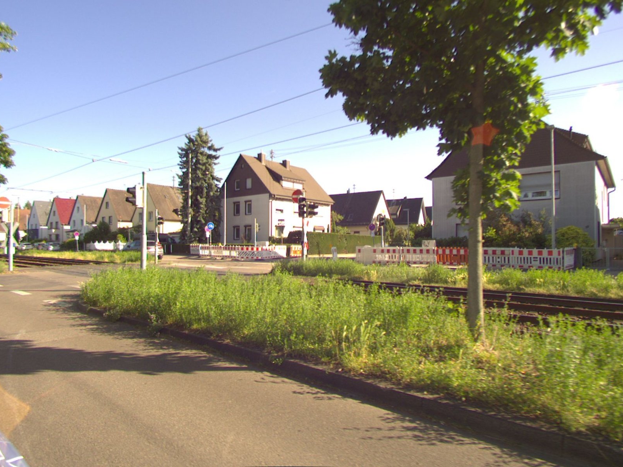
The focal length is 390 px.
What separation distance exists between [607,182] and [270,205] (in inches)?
1172

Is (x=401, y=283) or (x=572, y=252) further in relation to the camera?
(x=572, y=252)

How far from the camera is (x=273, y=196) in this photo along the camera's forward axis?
136 ft

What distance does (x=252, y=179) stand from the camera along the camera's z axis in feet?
143

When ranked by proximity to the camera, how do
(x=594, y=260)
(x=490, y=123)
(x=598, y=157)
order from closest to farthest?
(x=490, y=123)
(x=594, y=260)
(x=598, y=157)

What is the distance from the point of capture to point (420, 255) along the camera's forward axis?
901 inches

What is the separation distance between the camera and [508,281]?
38.9 ft

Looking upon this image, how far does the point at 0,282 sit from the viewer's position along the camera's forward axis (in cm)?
1461

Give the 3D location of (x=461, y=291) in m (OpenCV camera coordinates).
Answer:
(4.46, 1.68, 11.88)

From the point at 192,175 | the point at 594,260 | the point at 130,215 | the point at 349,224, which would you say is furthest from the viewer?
the point at 130,215

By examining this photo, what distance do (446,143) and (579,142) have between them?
29834mm

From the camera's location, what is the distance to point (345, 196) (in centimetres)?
6817

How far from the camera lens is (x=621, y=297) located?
9793mm

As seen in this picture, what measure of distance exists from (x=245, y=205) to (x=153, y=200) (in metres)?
21.5

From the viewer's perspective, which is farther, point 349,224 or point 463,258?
point 349,224

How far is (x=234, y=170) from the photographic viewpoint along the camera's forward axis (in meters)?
45.5

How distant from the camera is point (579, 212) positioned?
24.9 meters

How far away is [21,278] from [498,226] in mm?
25842

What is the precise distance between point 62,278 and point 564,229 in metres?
26.2

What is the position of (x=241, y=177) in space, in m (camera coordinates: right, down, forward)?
(-8.21, -6.31, 44.84)

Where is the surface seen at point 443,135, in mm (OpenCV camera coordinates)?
(1582, -1149, 4783)

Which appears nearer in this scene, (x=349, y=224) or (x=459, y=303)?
(x=459, y=303)

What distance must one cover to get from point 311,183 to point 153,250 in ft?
88.2
